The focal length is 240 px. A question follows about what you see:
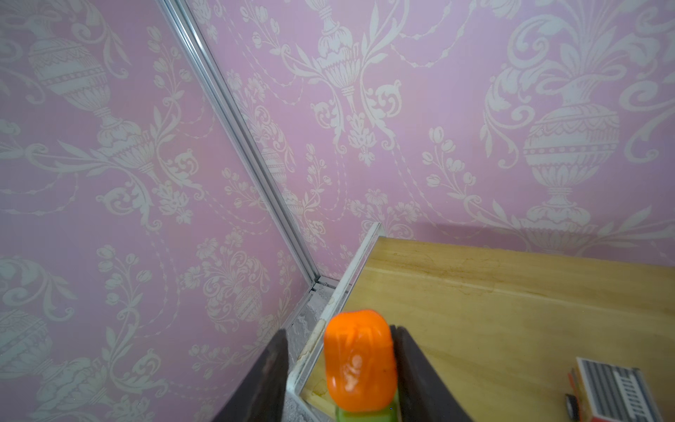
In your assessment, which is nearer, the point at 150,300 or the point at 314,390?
the point at 314,390

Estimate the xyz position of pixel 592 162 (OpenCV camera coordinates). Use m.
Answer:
(0.297, -0.048, 0.275)

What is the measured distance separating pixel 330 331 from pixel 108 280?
536 mm

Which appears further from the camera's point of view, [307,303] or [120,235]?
[307,303]

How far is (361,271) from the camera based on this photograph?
11.78 inches

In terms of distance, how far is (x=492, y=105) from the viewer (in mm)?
297

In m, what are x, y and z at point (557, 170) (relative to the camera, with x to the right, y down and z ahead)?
(0.277, -0.043, 0.298)

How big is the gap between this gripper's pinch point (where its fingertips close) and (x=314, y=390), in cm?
15.2

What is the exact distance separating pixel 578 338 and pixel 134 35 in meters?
0.72

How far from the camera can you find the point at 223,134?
571 millimetres

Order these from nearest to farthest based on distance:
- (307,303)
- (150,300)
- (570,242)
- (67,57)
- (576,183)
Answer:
(576,183) → (570,242) → (67,57) → (150,300) → (307,303)

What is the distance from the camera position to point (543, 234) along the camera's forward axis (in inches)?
13.76

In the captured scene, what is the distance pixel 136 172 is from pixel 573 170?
0.69m

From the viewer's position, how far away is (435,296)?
0.24 m

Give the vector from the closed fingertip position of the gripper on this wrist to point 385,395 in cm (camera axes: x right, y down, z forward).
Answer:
(1.5, 0.9, -1.5)

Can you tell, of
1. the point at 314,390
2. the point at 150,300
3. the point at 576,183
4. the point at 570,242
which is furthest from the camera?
the point at 150,300

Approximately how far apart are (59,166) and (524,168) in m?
0.69

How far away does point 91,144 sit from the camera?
1.305ft

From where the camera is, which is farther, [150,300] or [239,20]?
[150,300]

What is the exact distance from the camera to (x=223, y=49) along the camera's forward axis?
0.48 m

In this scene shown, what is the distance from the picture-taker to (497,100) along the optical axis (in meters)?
0.29

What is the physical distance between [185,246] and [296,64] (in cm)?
42.4

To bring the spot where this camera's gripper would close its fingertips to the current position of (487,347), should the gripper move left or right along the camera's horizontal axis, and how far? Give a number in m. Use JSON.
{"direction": "right", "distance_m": 0.120}

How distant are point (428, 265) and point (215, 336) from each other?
0.57m

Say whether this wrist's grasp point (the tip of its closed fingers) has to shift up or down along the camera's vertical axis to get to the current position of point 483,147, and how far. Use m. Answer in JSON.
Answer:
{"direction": "up", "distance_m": 0.128}

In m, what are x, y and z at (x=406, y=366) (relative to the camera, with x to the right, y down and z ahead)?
(0.023, 0.049, 0.078)

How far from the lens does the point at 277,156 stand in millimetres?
591
